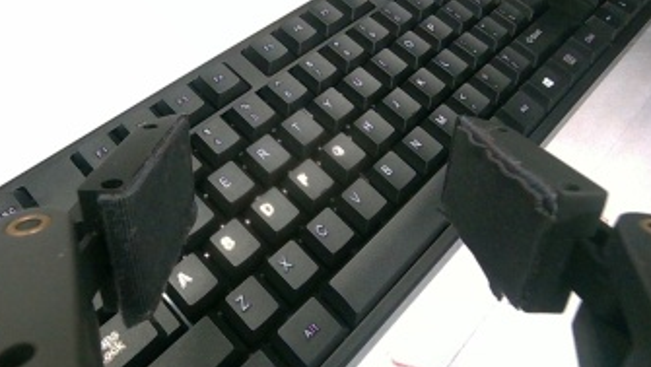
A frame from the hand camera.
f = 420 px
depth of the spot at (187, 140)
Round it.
Around 4 in.
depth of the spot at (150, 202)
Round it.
Around 3 in.
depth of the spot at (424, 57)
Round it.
Around 8 in.
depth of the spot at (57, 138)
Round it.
Around 7 in.
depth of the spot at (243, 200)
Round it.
Around 6 in.
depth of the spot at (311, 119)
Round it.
Around 7 in.
